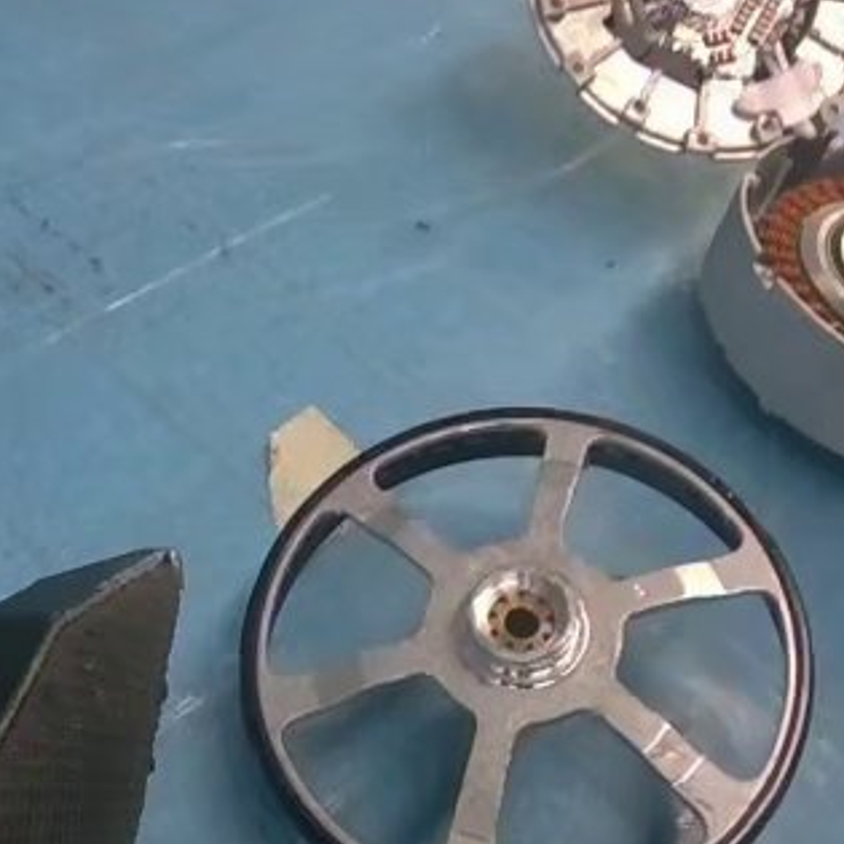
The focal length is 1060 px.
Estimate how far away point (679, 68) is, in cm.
25.2
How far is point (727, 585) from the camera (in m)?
0.158
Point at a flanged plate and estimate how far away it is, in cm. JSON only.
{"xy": [518, 636], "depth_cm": 15.6}
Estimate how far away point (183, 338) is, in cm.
21.4
